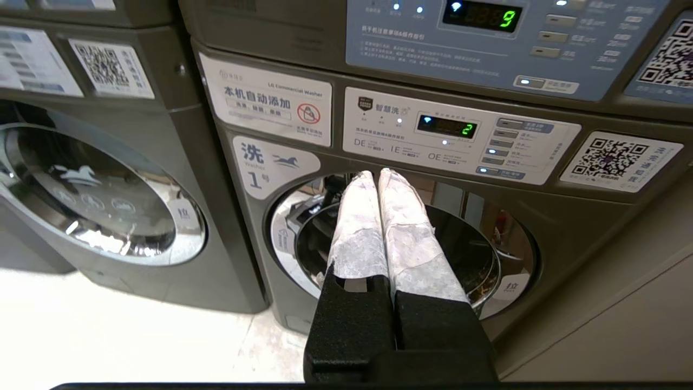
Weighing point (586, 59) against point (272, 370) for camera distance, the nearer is point (586, 59).
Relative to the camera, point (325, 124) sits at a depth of 484 mm.
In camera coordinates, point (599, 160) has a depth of 453 mm.
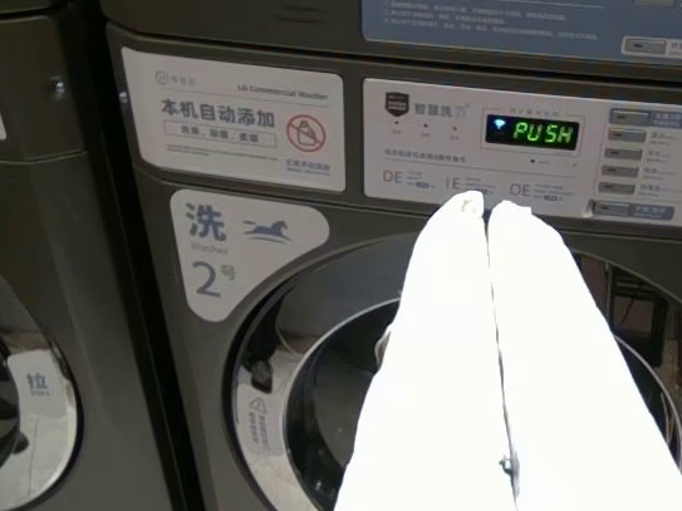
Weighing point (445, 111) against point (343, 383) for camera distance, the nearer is point (445, 111).
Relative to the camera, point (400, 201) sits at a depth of 685 mm.
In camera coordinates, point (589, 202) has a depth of 644 mm.
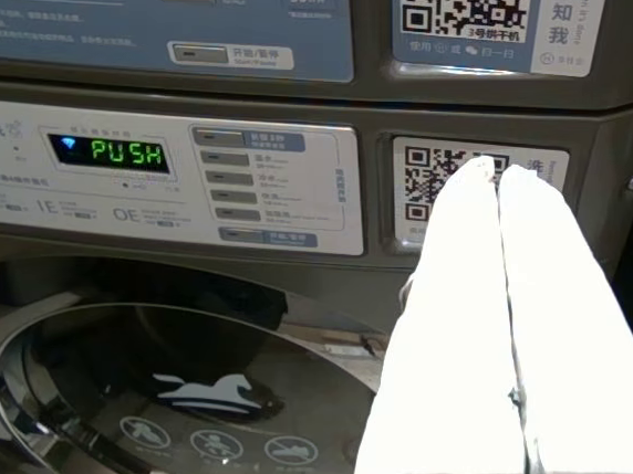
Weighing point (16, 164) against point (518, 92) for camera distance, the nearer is point (518, 92).
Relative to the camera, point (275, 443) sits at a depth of 721 mm.
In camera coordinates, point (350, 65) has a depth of 368 mm.
